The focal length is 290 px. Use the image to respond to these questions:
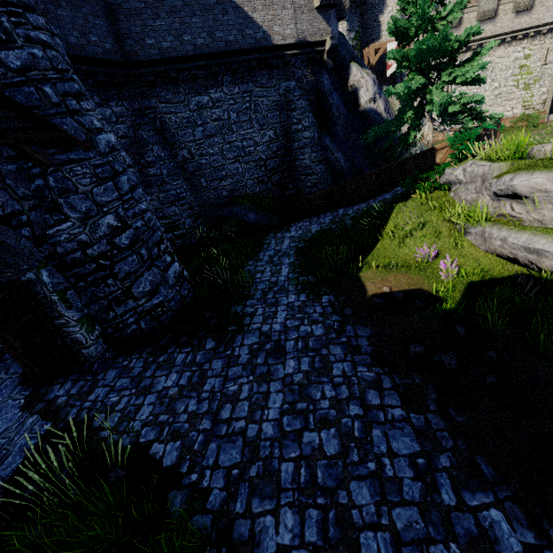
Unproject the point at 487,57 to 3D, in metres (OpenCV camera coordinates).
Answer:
(20.55, -21.31, 28.04)

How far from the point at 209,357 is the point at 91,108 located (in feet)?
23.8

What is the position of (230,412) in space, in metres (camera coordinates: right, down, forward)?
(-0.87, 2.61, 5.47)

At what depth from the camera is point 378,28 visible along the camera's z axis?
32067mm

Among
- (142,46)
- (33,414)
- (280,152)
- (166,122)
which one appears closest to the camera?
(33,414)

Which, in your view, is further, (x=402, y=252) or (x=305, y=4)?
(x=305, y=4)

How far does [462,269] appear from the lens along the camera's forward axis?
769cm

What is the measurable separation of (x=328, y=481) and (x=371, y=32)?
42525 millimetres

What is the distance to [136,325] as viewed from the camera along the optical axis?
8.20 meters

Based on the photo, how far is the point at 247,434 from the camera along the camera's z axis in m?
4.98

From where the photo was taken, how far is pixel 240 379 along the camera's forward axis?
609 cm

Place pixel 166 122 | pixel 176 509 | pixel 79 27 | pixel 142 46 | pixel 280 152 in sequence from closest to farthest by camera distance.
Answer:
pixel 176 509
pixel 79 27
pixel 142 46
pixel 166 122
pixel 280 152

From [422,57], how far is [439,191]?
6.92 meters

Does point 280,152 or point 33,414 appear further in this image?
point 280,152

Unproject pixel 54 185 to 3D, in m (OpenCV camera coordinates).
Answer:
(-5.09, -2.09, 6.59)

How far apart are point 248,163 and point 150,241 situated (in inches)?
367

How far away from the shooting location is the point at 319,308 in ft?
25.8

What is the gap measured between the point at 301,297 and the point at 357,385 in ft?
11.8

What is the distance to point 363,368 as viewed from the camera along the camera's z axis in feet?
18.5

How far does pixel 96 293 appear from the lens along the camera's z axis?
7.50 meters

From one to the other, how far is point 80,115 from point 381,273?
918 cm

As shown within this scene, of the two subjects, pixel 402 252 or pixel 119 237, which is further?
pixel 402 252

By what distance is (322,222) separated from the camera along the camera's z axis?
13696mm
